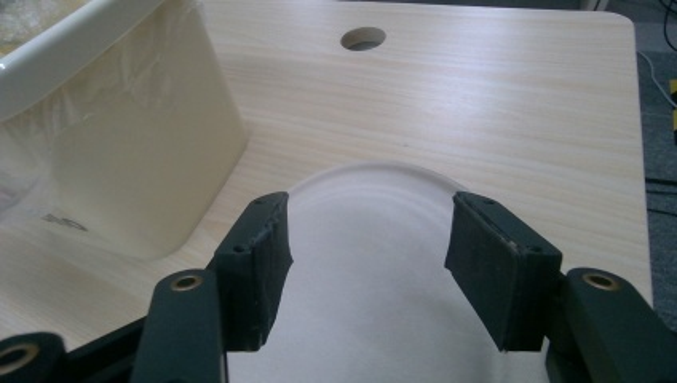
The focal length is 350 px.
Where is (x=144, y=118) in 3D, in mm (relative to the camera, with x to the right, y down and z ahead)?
(-109, -41, 195)

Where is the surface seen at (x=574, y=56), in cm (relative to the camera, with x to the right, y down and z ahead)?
(21.2, -12.1, 31.0)

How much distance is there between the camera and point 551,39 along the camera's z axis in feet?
1.08

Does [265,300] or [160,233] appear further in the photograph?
[160,233]

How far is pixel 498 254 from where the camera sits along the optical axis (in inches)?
3.00

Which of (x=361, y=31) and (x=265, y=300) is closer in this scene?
(x=265, y=300)

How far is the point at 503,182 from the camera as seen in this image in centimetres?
24.0

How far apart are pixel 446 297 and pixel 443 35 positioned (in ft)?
0.92

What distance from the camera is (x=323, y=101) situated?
0.32 meters

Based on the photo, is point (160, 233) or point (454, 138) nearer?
point (160, 233)

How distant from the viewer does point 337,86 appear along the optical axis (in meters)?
0.33

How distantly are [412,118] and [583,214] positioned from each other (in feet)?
0.46

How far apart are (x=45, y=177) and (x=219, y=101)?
0.395ft

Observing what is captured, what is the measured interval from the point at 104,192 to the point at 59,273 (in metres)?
0.12

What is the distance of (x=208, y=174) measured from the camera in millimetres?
257

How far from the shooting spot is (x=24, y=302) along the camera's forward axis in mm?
242

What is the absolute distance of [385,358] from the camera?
18.1 cm

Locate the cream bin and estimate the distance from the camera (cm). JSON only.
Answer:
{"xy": [144, 150], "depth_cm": 20.0}

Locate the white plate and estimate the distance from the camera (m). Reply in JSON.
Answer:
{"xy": [368, 240], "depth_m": 0.221}
